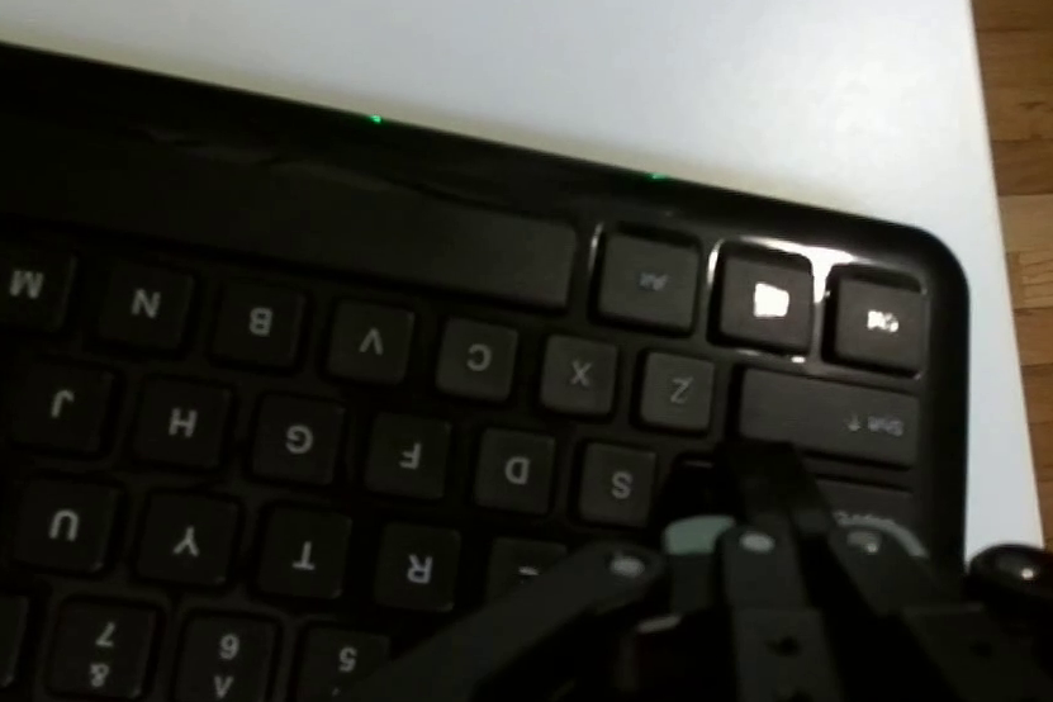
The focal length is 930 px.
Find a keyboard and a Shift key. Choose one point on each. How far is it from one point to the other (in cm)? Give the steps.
Keyboard: at (238, 360), depth: about 16.1 cm
Shift key: at (842, 420), depth: about 17.9 cm
Offset across the image: about 11.0 cm
Depth offset = 17.9 - 16.1 = 1.8 cm
Distance = sqrt(offset across the image^2 + depth offset^2) = sqrt(11.0^2 + 1.8^2) = 11.1 cm
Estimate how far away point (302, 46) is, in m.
0.187
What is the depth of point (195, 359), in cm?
16.2
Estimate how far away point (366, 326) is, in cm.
16.6
